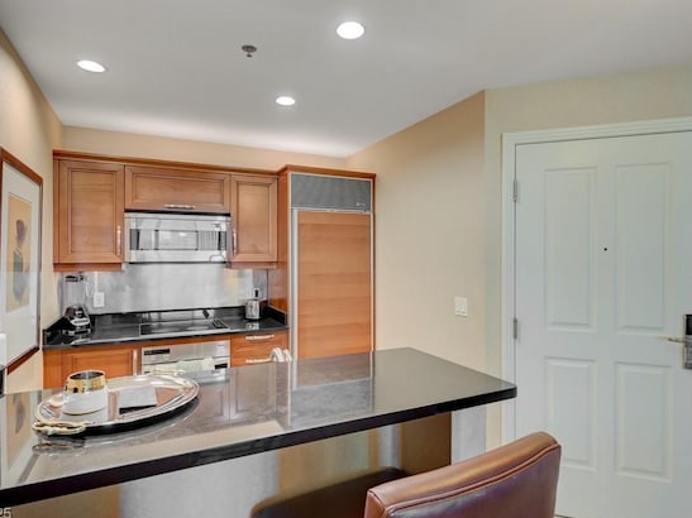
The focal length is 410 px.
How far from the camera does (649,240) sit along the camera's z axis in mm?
2198

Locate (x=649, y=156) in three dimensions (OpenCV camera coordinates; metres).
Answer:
(1.62, -0.55, 2.20)

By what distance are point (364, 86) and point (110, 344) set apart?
2.46 metres

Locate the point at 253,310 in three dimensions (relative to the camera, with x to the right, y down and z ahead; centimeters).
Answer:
(-85, 47, 379)

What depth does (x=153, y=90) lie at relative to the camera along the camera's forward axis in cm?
255

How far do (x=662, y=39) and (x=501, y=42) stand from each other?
0.74 m

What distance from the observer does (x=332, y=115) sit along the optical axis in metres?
3.03

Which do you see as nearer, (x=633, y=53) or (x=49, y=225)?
(x=633, y=53)

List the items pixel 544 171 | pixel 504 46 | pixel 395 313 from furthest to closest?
pixel 395 313
pixel 544 171
pixel 504 46

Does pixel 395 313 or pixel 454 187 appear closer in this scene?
pixel 454 187

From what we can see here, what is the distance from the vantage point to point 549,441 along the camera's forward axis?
87cm

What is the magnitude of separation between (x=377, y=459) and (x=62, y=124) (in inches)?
133

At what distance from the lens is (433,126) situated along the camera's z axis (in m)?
3.02

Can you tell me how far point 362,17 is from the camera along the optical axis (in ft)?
5.85

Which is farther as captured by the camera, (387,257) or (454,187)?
(387,257)

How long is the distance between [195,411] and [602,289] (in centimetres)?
221

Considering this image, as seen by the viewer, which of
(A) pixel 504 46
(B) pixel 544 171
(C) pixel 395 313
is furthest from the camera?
(C) pixel 395 313

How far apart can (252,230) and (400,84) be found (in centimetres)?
180

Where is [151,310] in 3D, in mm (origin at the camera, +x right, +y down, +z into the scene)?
(-1677, 441, 3547)

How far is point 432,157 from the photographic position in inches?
119

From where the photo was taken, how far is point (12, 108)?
6.45ft

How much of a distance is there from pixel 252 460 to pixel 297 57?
189 cm

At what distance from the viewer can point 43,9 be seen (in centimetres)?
171
